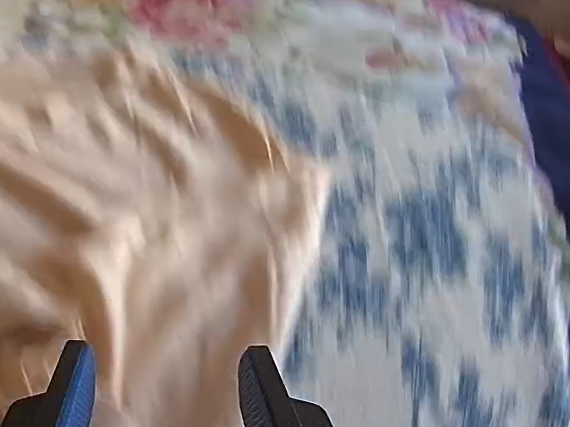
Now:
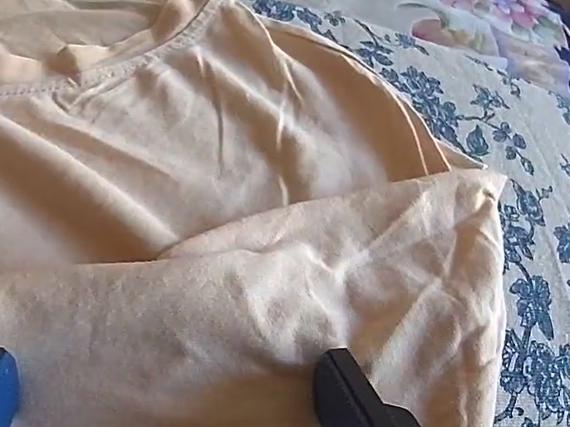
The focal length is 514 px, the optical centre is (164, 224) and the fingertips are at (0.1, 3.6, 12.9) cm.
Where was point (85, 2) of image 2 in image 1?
[58, 73]
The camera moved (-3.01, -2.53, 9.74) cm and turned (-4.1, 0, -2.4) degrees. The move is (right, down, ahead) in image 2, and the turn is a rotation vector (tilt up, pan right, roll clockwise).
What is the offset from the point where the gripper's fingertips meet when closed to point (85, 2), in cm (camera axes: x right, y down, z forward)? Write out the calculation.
Match in image 1: (58, 73)
Lens distortion: too large to triangulate
Estimated depth: about 23.4 cm
Right of the camera: about -3.9 cm
Down from the camera: about -11.0 cm
From the fingertips = (right, down, depth) - fingertips = (-3.9, -11.0, 23.4) - (0.1, 3.6, 12.9) = (-4.0, -14.6, 10.5) cm
Is that point where the fingertips would close? no
